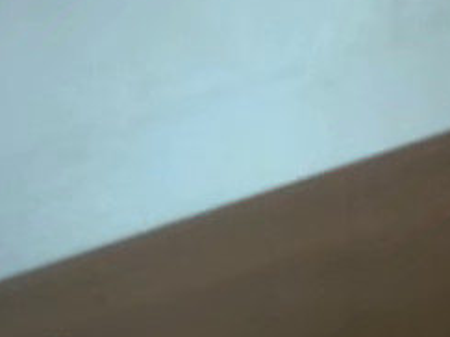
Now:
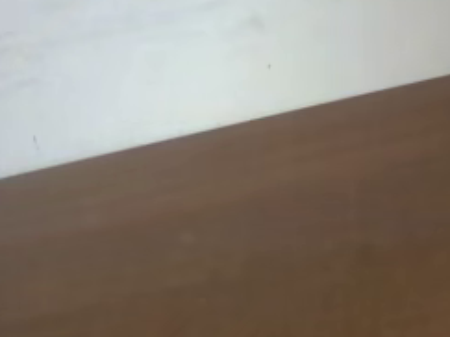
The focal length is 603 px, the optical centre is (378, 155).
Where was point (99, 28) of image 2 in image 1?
[183, 103]
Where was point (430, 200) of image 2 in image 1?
out of view
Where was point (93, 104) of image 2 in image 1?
[183, 170]
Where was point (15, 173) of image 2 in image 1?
[119, 237]
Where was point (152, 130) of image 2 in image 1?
[237, 188]
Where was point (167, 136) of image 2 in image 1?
[251, 192]
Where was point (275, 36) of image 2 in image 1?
[341, 92]
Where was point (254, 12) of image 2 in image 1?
[321, 73]
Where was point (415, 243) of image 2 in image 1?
out of view
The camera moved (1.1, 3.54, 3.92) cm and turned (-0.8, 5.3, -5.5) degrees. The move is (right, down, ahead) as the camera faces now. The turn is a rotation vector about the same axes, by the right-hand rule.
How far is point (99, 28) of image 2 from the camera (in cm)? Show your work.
Same point in image 1: (183, 103)
Lens distortion: small
Corrected for the turn = (183, 103) rotated by (0.8, -5.3, 5.5) degrees = (126, 71)
Disparity in y = 71 - 28 = 43 px
Pixels from centre = 71 - 155 = -84 px
Depth = (focal length · move down - pixels from centre · move ahead) / disparity = (603 · 3.54 - (-84) · 3.92) / 43 = (2134.62 - (-329.28)) / 43 = 2463.9 / 43 = 57.3 cm
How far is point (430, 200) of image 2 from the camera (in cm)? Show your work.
Same point in image 1: out of view, so can't triangulate
Estimated depth ≈ 43.4 cm
